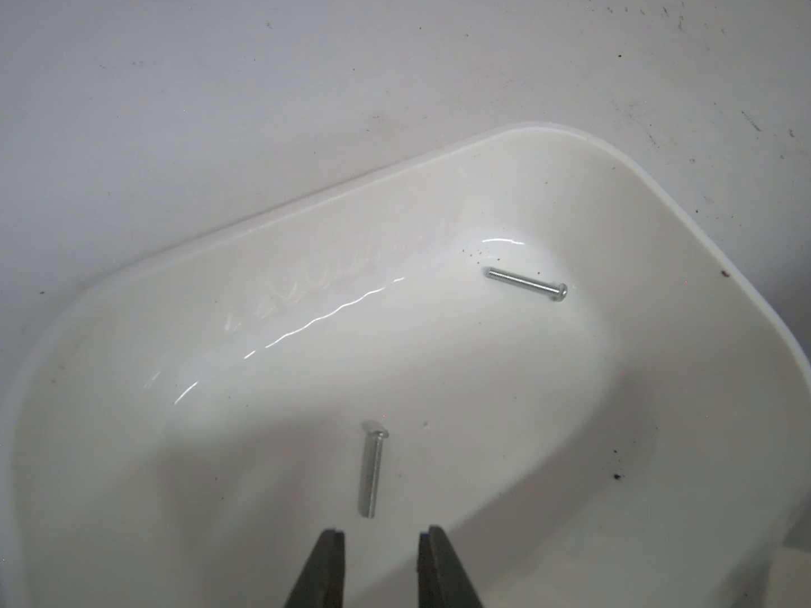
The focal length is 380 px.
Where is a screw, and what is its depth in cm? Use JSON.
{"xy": [549, 289], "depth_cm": 21.1}
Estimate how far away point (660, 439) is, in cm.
19.0
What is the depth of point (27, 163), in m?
0.208
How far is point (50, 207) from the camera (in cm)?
20.0
